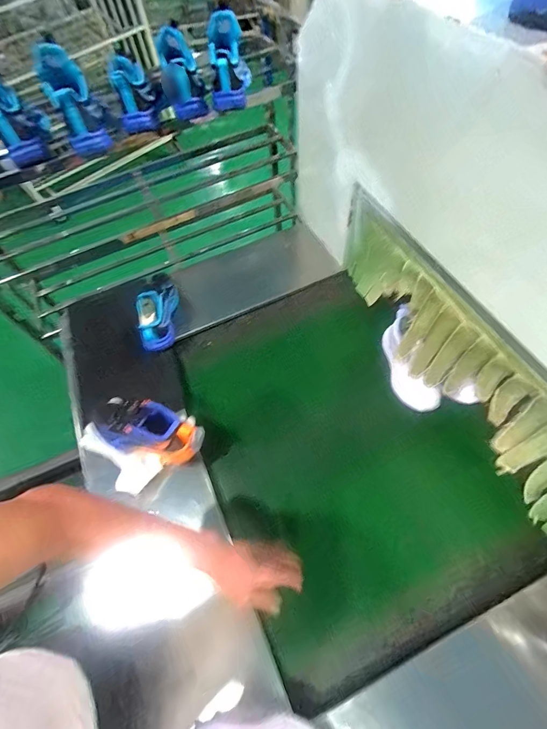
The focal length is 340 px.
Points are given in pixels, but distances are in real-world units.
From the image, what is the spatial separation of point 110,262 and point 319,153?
796 millimetres

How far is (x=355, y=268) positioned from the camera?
87.9 cm

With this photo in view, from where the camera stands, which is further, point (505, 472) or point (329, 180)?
point (329, 180)

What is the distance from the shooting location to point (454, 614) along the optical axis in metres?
0.572

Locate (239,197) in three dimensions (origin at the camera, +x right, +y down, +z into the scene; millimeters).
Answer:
(-116, -579, 1181)

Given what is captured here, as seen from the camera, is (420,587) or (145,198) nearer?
(420,587)

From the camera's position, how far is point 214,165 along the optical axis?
3.640 feet

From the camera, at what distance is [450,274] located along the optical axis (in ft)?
1.958

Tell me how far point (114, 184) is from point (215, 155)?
328 millimetres

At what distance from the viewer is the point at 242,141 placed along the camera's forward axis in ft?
3.717

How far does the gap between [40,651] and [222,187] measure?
1.174 m

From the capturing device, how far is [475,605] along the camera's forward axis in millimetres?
571

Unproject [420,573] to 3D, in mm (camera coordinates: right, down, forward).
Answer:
(271, 384, 628)

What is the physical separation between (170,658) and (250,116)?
1398mm

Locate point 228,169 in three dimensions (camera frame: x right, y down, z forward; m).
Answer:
(-0.148, -0.642, 1.124)

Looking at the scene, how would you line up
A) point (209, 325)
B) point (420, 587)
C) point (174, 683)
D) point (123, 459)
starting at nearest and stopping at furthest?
point (174, 683)
point (420, 587)
point (123, 459)
point (209, 325)

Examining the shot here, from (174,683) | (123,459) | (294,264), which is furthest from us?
(294,264)

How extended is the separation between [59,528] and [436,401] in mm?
682

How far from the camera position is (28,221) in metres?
1.024

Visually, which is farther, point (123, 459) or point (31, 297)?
point (31, 297)

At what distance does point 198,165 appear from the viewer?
1100 mm

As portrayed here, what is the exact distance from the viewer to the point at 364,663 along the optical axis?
558 millimetres

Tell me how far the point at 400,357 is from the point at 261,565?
0.488 m
